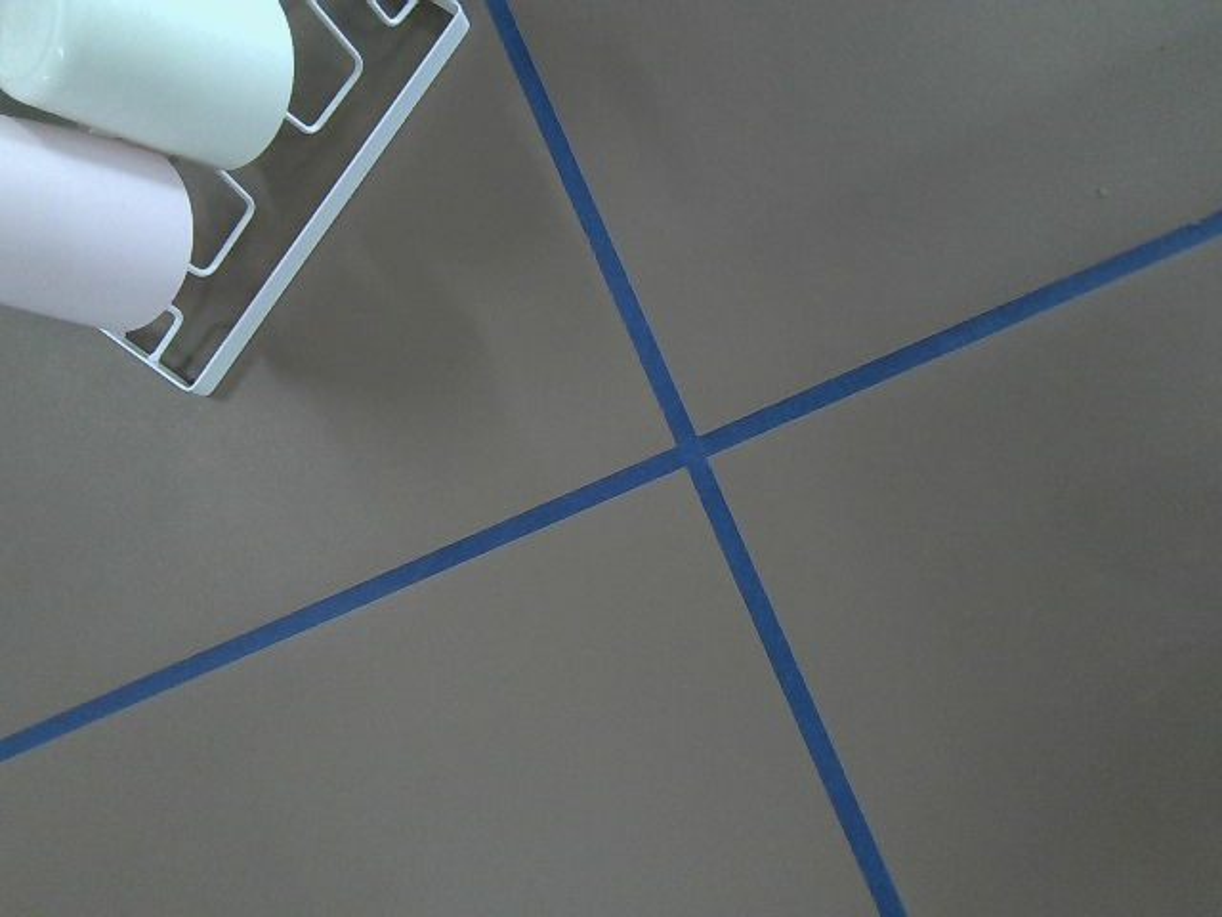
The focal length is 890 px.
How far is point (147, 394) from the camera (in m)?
0.44
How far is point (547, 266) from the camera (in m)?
0.41
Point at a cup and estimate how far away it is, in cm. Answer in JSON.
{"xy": [96, 211], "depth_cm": 31.7}
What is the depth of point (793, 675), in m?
0.38
